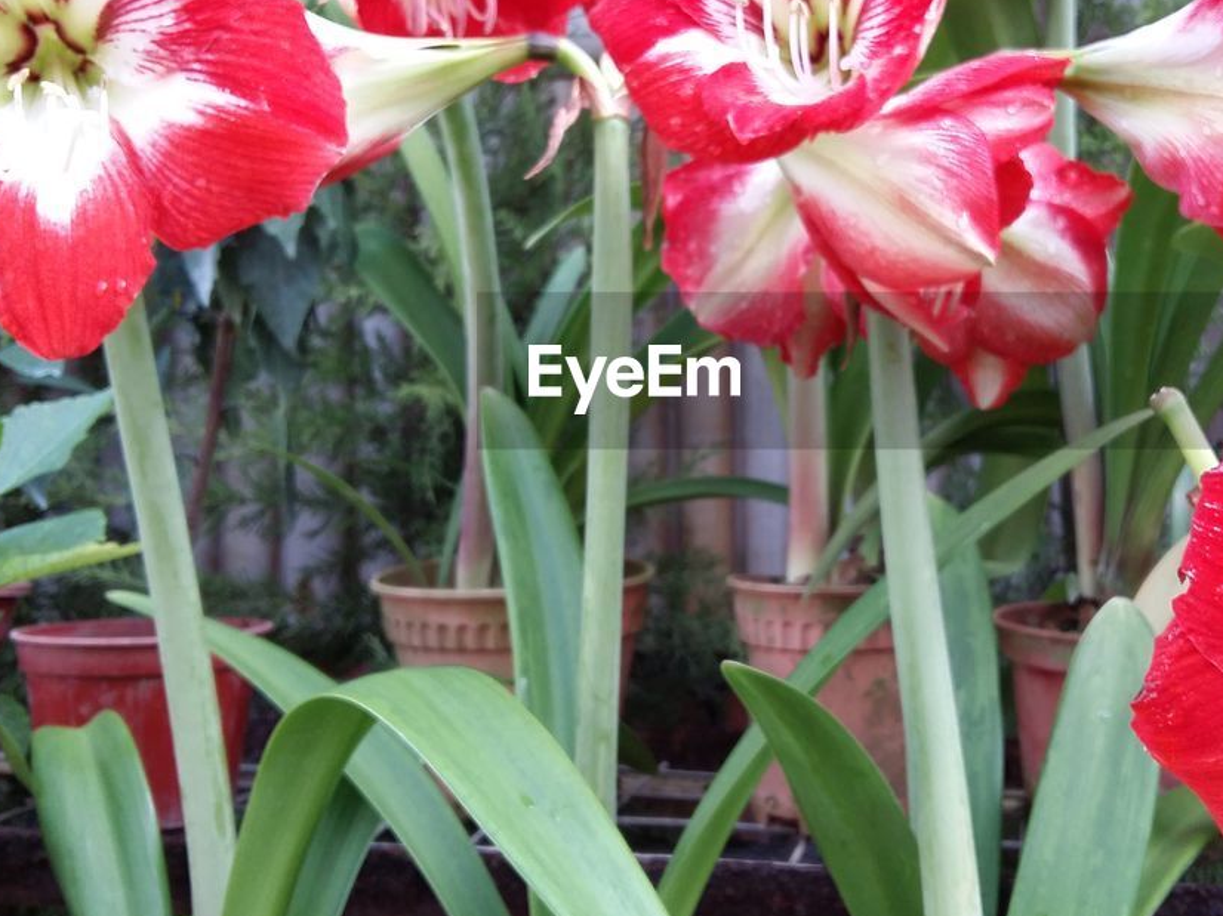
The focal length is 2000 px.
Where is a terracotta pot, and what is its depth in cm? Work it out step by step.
Pixel: (477, 622)
Edges: (382, 622), (647, 611)
Size in the image = √((647 − 382)² + (622 − 611)²) = 265 px
True size ≈ 15.8 cm
Depth = focal length × true size ÷ size in the image = 2000 × 15.8 ÷ 265 = 119.2 cm
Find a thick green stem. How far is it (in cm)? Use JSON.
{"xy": [600, 533], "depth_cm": 85.4}
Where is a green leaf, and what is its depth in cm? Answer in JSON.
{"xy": [1084, 817], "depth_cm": 83.8}
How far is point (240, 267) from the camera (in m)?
1.261
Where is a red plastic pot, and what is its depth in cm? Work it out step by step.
Pixel: (125, 690)
Edges: (11, 635), (240, 748)
Size in the image = √((240 − 11)² + (748 − 635)²) = 255 px
True size ≈ 14.1 cm
Depth = focal length × true size ÷ size in the image = 2000 × 14.1 ÷ 255 = 110.6 cm
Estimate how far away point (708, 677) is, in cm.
152.0
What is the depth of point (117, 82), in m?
0.714
